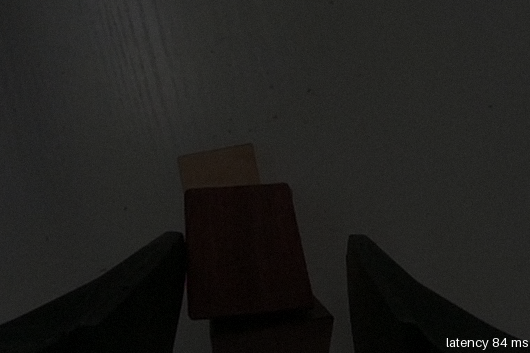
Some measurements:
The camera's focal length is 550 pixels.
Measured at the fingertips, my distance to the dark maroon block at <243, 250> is 1.0 cm.
